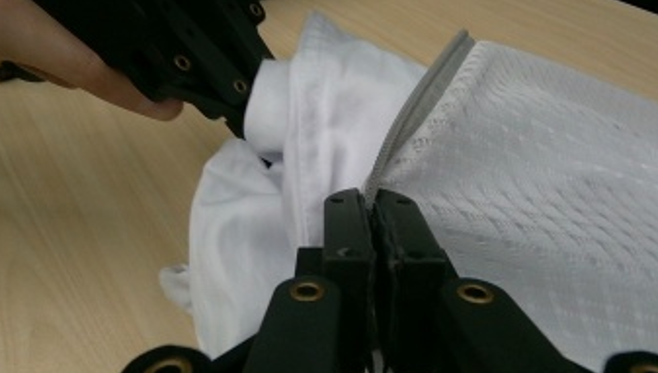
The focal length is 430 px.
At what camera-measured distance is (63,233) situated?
228mm

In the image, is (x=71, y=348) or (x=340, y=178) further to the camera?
(x=71, y=348)

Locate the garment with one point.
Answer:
[233,221]

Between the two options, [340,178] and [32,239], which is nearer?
[340,178]

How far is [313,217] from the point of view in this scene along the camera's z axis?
0.141 m

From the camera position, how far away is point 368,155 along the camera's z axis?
151 mm

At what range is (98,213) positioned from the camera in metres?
0.237

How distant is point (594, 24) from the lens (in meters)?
0.386

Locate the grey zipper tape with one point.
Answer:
[422,104]

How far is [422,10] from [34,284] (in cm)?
37.1

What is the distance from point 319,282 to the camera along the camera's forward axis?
0.072 meters

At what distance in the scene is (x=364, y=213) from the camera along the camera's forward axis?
0.095 metres

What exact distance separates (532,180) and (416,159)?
0.064 m

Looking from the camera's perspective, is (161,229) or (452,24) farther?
(452,24)

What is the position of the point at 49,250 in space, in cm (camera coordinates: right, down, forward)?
(-14.7, 3.4, 22.0)

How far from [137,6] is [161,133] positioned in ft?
0.547

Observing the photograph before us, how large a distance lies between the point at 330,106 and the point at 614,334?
0.158m

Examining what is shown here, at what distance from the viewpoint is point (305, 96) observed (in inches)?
5.88

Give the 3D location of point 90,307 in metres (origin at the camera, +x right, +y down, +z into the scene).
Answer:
(-0.114, 0.058, 0.199)

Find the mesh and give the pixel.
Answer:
(573, 211)
